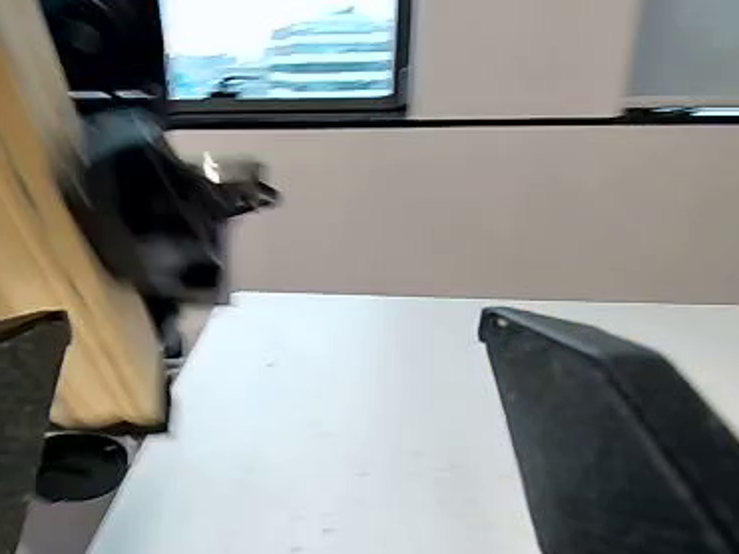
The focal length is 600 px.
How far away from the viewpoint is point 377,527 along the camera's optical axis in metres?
0.471

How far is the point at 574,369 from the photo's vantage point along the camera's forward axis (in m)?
0.079

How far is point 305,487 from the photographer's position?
1.674 ft

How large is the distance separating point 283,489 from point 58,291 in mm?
416

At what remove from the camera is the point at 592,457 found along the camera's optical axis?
74 mm

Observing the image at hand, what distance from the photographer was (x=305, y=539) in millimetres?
455

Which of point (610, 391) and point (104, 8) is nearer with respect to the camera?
point (610, 391)

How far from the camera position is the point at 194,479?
0.511m

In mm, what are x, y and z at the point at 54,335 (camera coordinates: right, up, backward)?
(-52, -10, -94)

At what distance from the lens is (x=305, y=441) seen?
0.573m

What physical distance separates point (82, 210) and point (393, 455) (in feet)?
1.563

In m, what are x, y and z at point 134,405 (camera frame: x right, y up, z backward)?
(-0.064, -0.035, -0.157)

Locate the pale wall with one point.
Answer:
(546, 208)

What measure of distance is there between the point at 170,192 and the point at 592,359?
0.114m

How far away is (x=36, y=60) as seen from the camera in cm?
11.3

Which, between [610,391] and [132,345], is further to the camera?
[132,345]

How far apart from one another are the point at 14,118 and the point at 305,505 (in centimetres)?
44.0
